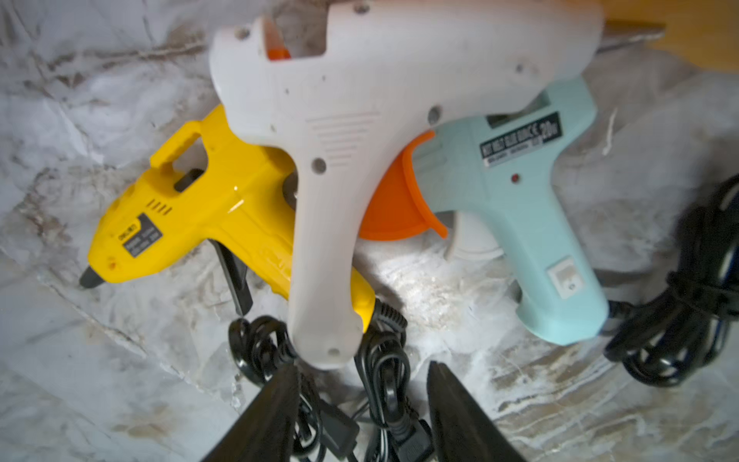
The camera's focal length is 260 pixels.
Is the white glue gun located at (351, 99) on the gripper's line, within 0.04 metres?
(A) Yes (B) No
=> B
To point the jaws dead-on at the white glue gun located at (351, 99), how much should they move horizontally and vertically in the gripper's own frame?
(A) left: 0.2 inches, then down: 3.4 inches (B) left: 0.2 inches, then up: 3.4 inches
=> B
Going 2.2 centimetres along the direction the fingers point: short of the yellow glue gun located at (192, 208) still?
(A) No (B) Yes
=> B
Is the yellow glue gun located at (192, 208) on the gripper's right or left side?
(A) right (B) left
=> B
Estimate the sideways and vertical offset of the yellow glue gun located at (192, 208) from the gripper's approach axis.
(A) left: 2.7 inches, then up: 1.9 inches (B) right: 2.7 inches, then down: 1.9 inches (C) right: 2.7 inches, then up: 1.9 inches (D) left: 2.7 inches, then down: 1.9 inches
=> A
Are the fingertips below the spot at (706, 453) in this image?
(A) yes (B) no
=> B
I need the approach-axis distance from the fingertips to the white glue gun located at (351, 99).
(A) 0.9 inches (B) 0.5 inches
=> B
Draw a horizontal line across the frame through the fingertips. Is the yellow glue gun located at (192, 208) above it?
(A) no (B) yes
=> B
